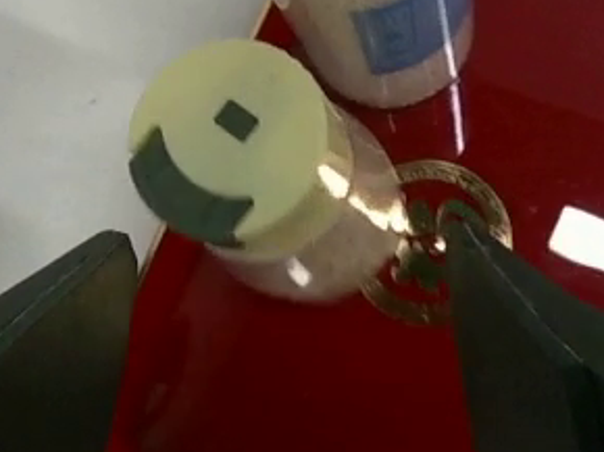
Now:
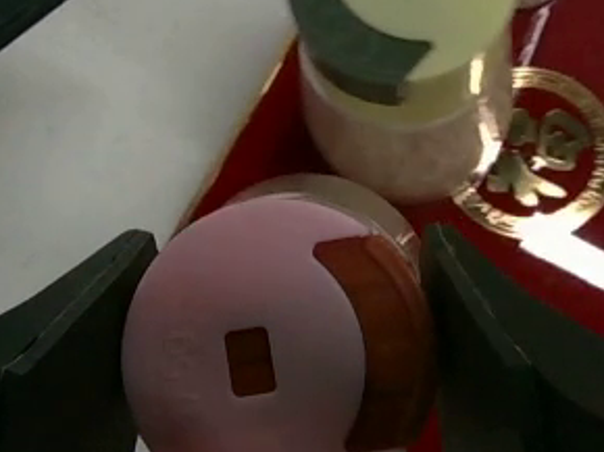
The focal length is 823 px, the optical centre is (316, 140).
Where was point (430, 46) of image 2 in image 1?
[252, 202]
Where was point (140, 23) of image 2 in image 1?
[69, 149]
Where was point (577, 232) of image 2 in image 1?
hidden
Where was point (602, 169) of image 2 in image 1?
hidden
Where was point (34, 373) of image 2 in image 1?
on the gripper
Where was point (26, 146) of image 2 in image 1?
out of view
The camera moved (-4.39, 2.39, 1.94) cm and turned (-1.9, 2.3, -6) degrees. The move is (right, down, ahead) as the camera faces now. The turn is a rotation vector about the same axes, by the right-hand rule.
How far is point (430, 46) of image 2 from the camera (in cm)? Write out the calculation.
Match in image 1: (252, 202)
Lens distortion: small
Corrected for the turn = (252, 202) rotated by (1.9, -2.3, 6) degrees = (214, 166)
Parallax in x = 214 - 430 = -216 px
Pixels from centre = 214 - 316 = -102 px
Depth = (focal length · move right - pixels from centre · move ahead) / parallax = (823 · (-4.39) - (-102) · 1.94) / (-216) = (-3612.97 - (-197.88)) / (-216) = -3415.09 / (-216) = 15.8 cm
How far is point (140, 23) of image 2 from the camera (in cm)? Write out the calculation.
Match in image 1: (69, 149)
Lens distortion: small
Corrected for the turn = (69, 149) rotated by (1.9, -2.3, 6) degrees = (34, 94)
Parallax in x = 34 - 140 = -106 px
Pixels from centre = 34 - 316 = -282 px
Depth = (focal length · move right - pixels from centre · move ahead) / parallax = (823 · (-4.39) - (-282) · 1.94) / (-106) = (-3612.97 - (-547.08)) / (-106) = -3065.89 / (-106) = 28.9 cm
